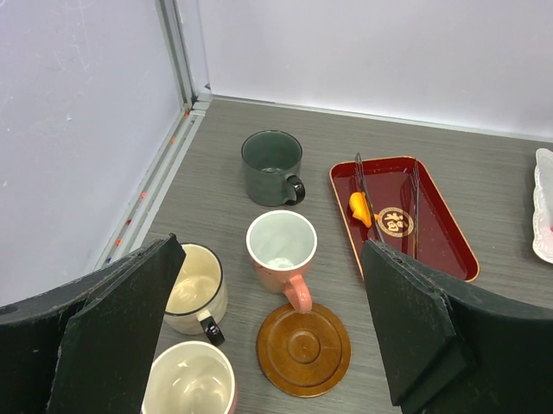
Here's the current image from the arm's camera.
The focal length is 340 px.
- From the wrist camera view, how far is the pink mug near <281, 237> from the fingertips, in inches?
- 11.5 inches
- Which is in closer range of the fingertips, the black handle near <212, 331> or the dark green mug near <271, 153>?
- the black handle
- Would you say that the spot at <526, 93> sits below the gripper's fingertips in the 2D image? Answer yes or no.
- no
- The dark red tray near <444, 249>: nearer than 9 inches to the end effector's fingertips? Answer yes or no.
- no
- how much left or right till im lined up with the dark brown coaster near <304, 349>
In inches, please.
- 1.4 inches right
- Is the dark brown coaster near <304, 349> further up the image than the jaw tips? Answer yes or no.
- no
